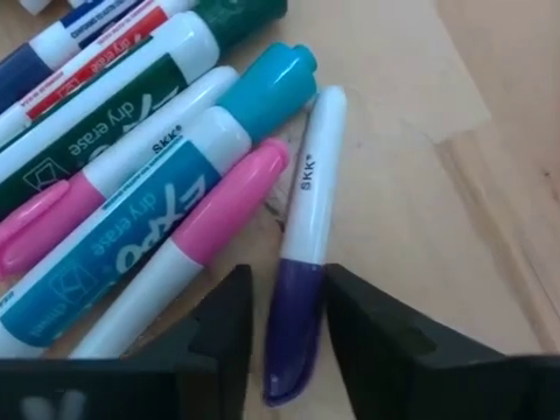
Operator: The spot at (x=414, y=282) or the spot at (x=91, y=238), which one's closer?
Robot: The spot at (x=91, y=238)
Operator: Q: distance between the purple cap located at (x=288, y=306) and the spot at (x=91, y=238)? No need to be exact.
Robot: 2 inches
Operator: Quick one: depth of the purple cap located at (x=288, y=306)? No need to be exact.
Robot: 4 inches
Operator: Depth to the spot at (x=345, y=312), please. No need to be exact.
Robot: 3 inches
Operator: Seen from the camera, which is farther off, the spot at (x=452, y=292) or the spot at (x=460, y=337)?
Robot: The spot at (x=452, y=292)
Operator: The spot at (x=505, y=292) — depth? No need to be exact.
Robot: 5 inches
